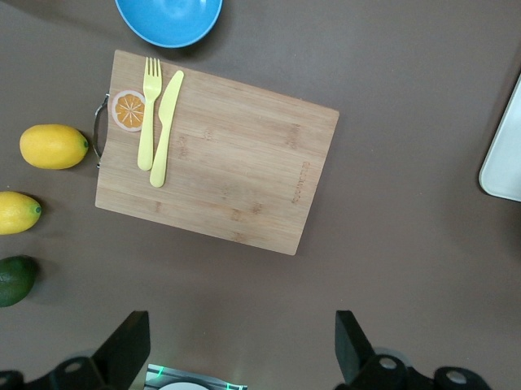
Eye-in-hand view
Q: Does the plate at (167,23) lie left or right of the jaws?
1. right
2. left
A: 2. left
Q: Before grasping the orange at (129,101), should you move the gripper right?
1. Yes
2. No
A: 2. No
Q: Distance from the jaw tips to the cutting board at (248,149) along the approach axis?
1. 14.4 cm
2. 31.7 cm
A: 2. 31.7 cm
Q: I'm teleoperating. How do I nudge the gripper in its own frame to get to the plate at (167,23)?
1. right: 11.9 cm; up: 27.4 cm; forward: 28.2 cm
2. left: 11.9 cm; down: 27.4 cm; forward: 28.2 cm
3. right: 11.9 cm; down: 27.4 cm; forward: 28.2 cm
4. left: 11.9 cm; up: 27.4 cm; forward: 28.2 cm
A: 4. left: 11.9 cm; up: 27.4 cm; forward: 28.2 cm
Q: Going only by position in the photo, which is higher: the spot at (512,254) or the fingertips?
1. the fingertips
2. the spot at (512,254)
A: 2. the spot at (512,254)
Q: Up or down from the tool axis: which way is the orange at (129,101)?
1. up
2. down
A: 1. up
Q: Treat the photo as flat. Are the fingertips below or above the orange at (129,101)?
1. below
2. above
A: 1. below
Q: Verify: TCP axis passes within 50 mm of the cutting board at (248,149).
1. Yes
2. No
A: 2. No
